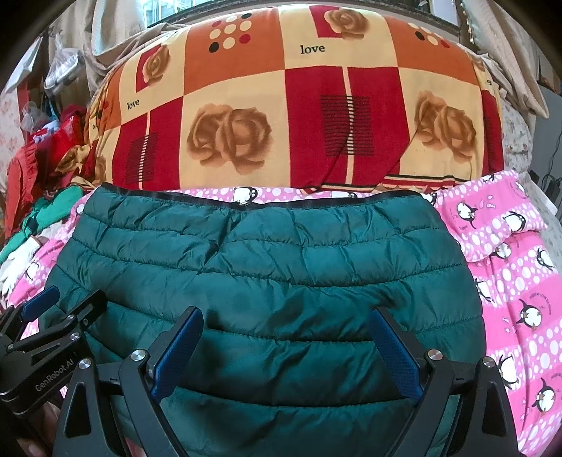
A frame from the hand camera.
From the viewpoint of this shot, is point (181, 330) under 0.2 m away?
Yes.
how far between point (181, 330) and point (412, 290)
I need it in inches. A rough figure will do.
That's roughly 6 in.
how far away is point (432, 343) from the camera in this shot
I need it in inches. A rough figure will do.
4 in or so.
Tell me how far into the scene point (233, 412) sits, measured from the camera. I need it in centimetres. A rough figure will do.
The depth is 9 cm.
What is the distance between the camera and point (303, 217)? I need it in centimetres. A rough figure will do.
Approximately 20 cm.
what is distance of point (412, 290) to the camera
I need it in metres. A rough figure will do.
Looks like 0.14 m.
